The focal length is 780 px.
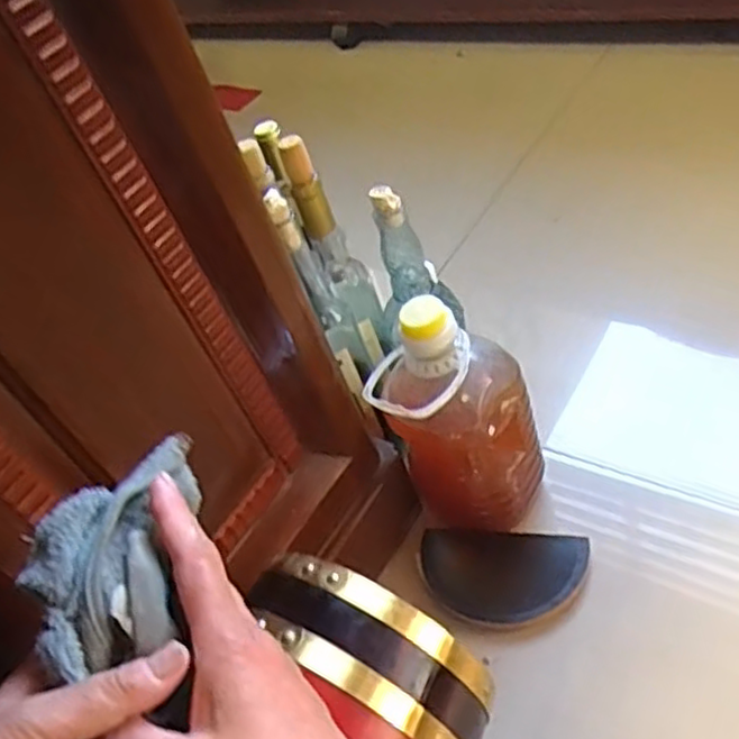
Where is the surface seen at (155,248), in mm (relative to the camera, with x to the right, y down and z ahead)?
(-137, -77, 499)

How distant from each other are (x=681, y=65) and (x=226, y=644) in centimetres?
122.5

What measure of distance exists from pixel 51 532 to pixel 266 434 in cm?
29.0

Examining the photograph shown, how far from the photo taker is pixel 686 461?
0.886m

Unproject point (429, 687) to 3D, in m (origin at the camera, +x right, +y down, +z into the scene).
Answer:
(0.037, 0.197, 0.484)

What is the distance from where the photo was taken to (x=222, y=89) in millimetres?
1535

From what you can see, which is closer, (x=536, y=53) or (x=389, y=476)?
(x=389, y=476)

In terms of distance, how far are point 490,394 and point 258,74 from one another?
116.1 cm

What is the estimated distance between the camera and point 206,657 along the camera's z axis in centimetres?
31.3

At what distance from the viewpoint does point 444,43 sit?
1.509 metres

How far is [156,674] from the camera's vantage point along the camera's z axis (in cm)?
31.1

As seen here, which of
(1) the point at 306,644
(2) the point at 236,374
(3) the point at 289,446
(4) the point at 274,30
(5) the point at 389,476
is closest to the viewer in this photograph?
(1) the point at 306,644

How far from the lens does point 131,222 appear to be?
18.98 inches

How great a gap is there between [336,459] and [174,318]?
0.226 m

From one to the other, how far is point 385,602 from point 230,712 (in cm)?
22.8

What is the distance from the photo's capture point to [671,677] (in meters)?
0.635

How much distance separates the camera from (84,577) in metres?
0.339

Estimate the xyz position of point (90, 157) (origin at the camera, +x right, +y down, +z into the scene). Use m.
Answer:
(-0.161, -0.122, 0.450)

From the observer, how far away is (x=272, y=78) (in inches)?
62.40

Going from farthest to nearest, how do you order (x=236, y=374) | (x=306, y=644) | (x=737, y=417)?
(x=737, y=417) → (x=236, y=374) → (x=306, y=644)

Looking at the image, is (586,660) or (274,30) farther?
(274,30)

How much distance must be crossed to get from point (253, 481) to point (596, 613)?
0.321m

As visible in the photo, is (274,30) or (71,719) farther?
(274,30)
